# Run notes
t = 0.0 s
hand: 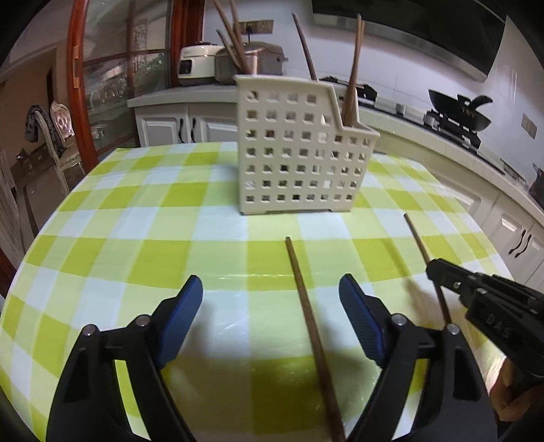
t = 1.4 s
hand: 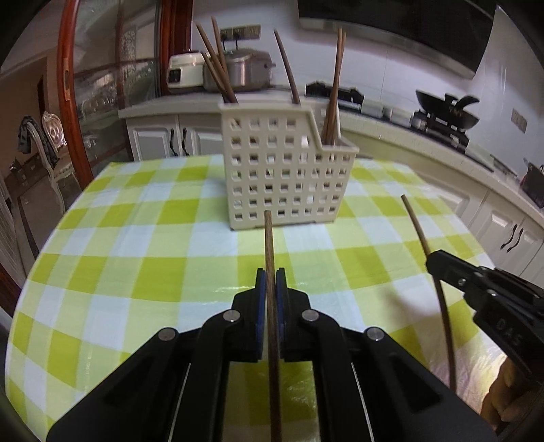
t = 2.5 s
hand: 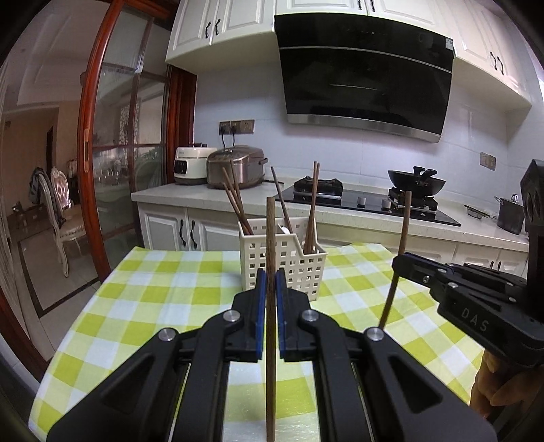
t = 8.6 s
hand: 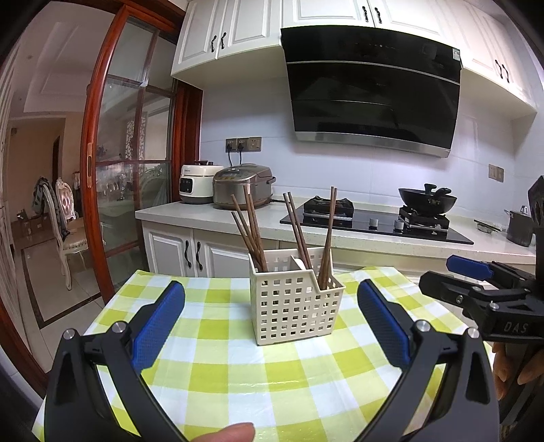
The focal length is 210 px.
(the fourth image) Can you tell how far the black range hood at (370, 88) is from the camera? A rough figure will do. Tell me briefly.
77 cm or so.

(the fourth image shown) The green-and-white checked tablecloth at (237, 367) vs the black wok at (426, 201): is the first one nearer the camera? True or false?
True

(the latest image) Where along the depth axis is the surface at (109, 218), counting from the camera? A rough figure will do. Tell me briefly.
About 92 cm.

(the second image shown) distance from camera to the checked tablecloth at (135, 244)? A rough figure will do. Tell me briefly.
Depth: 23 cm.

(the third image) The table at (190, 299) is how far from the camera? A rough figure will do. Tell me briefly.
I'd say 37 cm.

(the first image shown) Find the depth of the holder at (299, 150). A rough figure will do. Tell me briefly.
I'd say 19 cm.

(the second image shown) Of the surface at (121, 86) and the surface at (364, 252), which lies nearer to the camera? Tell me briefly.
the surface at (364, 252)

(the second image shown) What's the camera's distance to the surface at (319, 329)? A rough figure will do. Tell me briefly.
Depth: 7 cm.

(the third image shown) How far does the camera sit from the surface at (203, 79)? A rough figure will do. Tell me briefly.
The surface at (203, 79) sits about 124 cm away.

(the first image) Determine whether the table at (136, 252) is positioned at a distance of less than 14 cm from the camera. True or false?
False

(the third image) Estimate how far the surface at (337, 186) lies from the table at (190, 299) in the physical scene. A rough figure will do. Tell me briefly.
Best guess: 74 cm.

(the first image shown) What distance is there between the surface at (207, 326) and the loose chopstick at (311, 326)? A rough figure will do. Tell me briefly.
About 8 cm apart.

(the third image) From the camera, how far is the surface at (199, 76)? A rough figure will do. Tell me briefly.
About 124 cm from the camera.

